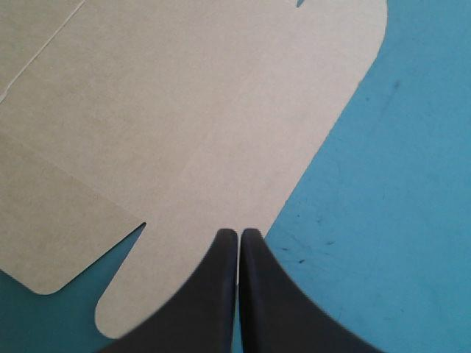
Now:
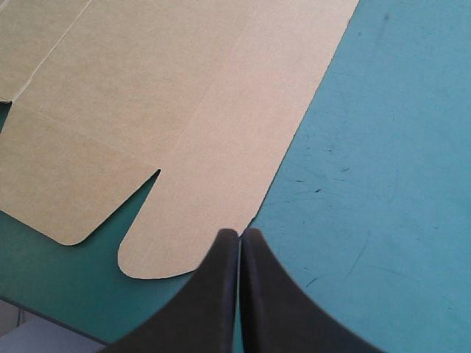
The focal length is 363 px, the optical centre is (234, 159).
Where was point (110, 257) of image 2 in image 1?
[86, 314]
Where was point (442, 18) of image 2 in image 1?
[448, 94]
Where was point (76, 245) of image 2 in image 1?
[50, 296]
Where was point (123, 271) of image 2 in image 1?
[99, 330]
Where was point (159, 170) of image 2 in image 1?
[144, 223]
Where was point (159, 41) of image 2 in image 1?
[157, 70]
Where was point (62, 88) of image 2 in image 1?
[43, 110]
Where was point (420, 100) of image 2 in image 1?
[411, 181]
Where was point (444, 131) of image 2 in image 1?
[427, 217]
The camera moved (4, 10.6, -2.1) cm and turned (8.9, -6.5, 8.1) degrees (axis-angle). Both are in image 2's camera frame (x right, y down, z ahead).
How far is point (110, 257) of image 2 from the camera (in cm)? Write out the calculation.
Match in image 1: (86, 314)
Lens distortion: small
With the camera's turn undone = (86, 314) rotated by (-8.9, 6.5, -8.1) degrees = (150, 397)
Shift in y = 397 - 257 = 140 px
Pixels from centre = 397 - 159 = 238 px
Depth = (focal length * move down - pixels from centre * move ahead) / shift = (363 * 10.6 - 238 * (-2.1)) / 140 = (3847.8 - (-499.8)) / 140 = 4347.6 / 140 = 31.1 cm
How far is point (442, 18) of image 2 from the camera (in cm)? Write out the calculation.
Match in image 1: (448, 94)
Lens distortion: small
With the camera's turn undone = (448, 94) rotated by (-8.9, 6.5, -8.1) degrees = (494, 114)
Shift in y = 114 - 18 = 96 px
Pixels from centre = 114 - 159 = -45 px
Depth = (focal length * move down - pixels from centre * move ahead) / shift = (363 * 10.6 - (-45) * (-2.1)) / 96 = (3847.8 - 94.5) / 96 = 3753.3 / 96 = 39.1 cm
